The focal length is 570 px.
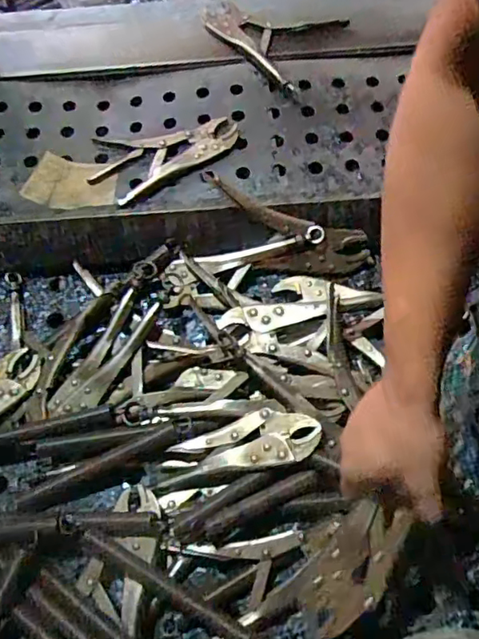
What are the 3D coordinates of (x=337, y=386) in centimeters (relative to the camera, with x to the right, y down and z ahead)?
(10.6, 7.3, 61.5)

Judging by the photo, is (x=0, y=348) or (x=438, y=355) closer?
(x=438, y=355)

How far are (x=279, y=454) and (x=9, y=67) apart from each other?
28.39 inches

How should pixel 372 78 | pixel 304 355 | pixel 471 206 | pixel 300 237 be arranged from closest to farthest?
pixel 471 206
pixel 304 355
pixel 300 237
pixel 372 78

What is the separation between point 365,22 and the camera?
0.88m

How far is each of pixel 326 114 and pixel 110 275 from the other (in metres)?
0.39

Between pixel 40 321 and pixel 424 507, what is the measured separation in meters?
0.50

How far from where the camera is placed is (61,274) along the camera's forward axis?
0.74 metres

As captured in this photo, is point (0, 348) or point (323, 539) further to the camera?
point (0, 348)

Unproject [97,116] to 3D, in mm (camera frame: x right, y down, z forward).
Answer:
(-209, -299, 844)

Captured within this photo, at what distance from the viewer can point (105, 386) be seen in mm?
642

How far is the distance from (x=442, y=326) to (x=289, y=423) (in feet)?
0.77

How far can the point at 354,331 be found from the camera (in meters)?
0.68

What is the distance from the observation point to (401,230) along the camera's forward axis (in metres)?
0.41

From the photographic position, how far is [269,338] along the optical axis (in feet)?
2.10

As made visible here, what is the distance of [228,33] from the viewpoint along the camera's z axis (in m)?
0.88

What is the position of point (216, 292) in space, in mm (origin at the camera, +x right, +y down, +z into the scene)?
(-28, -32, 697)

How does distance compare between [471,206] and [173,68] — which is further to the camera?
[173,68]

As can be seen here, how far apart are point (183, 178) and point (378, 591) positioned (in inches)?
21.91

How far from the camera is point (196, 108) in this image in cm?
83.7

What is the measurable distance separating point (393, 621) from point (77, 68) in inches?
33.58

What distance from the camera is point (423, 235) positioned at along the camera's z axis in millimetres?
403

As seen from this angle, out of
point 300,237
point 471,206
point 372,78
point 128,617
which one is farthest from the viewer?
point 372,78
